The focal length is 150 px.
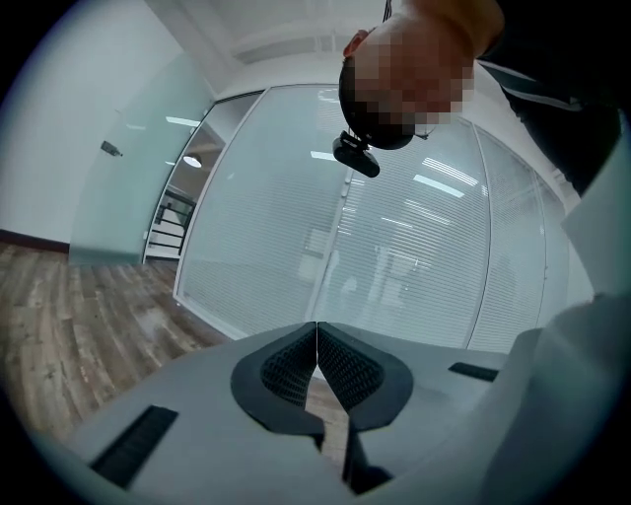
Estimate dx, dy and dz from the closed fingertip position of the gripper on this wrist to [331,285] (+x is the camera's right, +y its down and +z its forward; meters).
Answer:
(0.083, 0.125, 0.650)

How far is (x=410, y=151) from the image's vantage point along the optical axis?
77.7 centimetres

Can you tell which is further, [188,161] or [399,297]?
[188,161]

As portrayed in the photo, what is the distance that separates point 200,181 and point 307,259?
2117 millimetres

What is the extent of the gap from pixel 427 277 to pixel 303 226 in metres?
0.744

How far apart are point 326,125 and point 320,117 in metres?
0.113

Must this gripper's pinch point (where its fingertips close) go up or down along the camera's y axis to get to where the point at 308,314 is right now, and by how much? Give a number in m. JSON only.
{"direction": "down", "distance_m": 0.281}

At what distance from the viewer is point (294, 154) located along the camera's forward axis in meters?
0.896

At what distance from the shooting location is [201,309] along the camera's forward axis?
856 millimetres

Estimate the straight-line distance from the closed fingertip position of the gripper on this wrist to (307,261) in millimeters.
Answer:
686

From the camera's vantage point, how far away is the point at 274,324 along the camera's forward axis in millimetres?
775

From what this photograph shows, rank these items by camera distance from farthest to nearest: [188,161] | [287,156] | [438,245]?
1. [188,161]
2. [287,156]
3. [438,245]

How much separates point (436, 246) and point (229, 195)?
1.352m

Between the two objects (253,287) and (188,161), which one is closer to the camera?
(253,287)

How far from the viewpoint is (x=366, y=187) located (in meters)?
0.798

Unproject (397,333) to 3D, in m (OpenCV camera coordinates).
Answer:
(0.445, 0.442, 0.676)

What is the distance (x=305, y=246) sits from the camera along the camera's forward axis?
807 millimetres

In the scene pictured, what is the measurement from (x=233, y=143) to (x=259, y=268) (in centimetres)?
109.8

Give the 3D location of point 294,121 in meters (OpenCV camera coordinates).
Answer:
(-0.155, -1.008, 0.941)

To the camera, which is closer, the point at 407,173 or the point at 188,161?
the point at 407,173

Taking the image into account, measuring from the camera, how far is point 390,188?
2.542ft

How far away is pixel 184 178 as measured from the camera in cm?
171.9

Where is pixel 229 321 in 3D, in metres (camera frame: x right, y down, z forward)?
(-0.535, 0.441, 0.816)

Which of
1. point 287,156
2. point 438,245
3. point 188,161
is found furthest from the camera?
point 188,161

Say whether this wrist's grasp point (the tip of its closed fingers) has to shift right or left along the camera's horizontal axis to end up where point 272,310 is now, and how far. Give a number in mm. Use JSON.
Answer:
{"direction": "left", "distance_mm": 241}

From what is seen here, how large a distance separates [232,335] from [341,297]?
71.3cm

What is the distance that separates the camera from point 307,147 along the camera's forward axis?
2.916 ft
